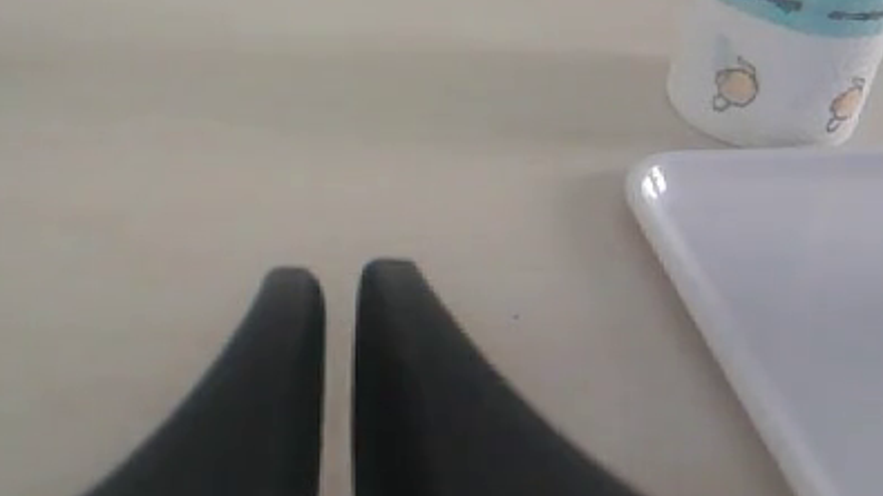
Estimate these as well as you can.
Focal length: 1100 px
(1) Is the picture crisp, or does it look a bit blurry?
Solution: It looks a bit blurry, with soft edges on the gripper fingers and the tabletop.
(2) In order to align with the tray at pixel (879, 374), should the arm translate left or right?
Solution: right
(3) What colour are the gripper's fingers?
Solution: Dark grey to black
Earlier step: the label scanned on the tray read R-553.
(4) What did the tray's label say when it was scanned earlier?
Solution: The tray's label read R-553.
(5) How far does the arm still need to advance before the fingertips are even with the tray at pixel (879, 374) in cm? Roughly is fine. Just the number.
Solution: 20
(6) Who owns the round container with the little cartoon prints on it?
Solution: I can't tell who owns it from the photo.
